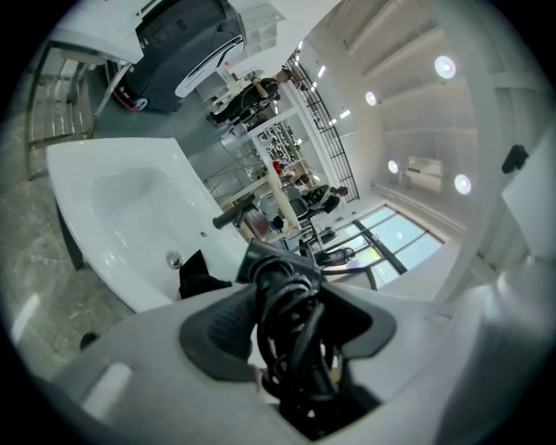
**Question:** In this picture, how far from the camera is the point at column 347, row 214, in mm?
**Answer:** Roughly 5988 millimetres.

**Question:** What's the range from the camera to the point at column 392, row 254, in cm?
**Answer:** 358.6 centimetres.

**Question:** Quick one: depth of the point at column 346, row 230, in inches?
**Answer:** The camera is 220.1 inches from the point at column 346, row 230.

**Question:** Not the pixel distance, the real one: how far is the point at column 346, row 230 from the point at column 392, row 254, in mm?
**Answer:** Close to 2262 millimetres.

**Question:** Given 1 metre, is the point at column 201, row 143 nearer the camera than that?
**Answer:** No.

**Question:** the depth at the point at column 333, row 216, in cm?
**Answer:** Somewhere near 624.2 centimetres.

